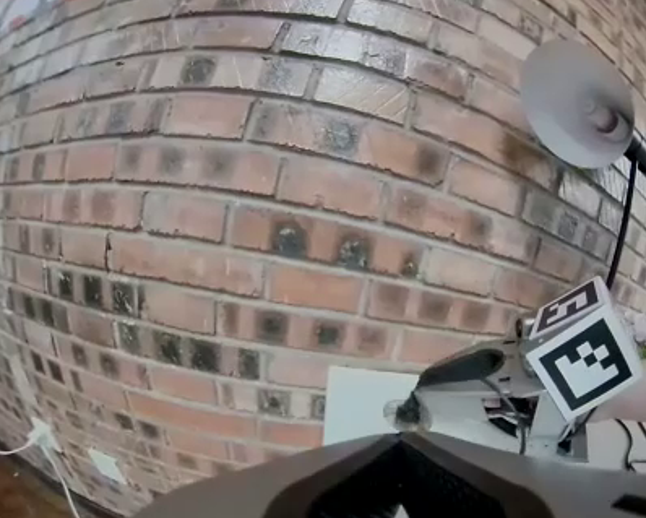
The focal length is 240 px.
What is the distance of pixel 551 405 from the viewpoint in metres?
0.105

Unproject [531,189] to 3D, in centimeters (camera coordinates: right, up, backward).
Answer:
(28.1, 11.6, -26.9)

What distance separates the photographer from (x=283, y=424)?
0.336 meters

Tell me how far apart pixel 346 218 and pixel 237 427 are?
0.359 metres

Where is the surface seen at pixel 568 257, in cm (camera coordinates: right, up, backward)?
(38.6, 2.5, -27.4)

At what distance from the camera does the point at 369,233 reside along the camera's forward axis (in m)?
0.294

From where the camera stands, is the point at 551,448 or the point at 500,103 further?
the point at 500,103

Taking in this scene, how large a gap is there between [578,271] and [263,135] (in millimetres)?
514

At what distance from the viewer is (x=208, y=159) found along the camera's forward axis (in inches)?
11.68

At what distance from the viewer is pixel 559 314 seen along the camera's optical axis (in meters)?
0.118

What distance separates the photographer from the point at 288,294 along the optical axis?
310 millimetres

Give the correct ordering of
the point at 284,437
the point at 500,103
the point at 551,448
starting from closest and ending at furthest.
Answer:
the point at 551,448
the point at 500,103
the point at 284,437

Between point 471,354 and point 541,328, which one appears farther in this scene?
point 471,354

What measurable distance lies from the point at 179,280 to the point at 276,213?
154 mm

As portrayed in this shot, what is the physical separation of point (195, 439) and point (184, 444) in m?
0.033

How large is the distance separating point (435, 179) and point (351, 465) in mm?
303

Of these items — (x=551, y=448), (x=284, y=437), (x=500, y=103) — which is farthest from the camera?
(x=284, y=437)

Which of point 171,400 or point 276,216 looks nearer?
point 276,216

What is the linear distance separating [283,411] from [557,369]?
358 millimetres

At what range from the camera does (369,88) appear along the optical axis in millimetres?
273

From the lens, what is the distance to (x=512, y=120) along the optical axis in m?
0.261

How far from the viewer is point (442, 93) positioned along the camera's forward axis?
266 mm

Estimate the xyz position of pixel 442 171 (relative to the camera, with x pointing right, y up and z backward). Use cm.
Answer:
(14.0, 11.4, -27.9)
